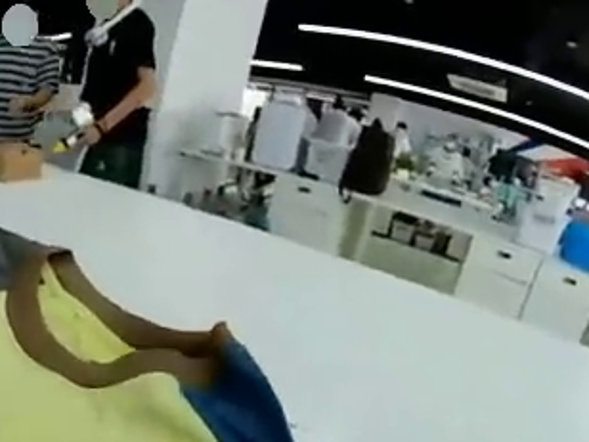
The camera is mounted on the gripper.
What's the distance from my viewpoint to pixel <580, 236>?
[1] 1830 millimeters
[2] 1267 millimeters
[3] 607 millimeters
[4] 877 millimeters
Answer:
1
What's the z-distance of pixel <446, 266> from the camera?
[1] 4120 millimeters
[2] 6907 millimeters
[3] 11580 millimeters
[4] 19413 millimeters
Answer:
1
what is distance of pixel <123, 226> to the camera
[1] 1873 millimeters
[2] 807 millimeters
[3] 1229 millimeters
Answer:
2
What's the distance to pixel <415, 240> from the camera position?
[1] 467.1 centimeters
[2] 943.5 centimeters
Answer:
1
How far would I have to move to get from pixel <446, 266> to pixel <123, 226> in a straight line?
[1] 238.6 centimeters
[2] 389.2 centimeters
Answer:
2
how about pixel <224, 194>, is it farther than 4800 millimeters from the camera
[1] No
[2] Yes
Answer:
1
